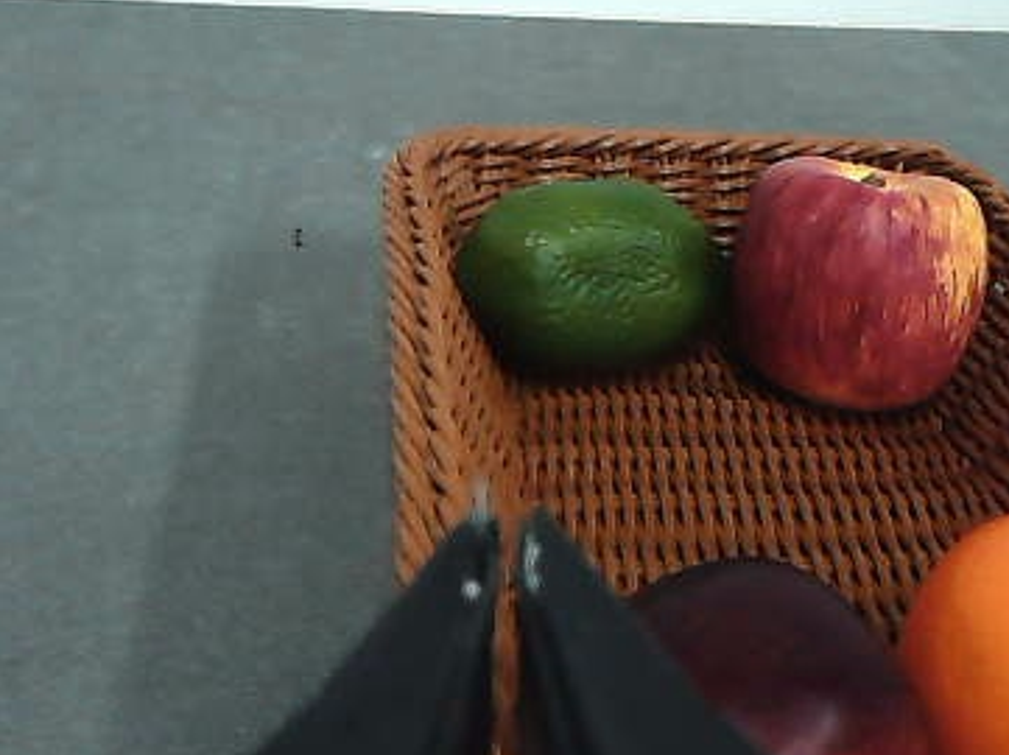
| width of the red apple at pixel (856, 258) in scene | 0.067m |
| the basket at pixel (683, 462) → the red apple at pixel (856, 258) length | 0.073m |
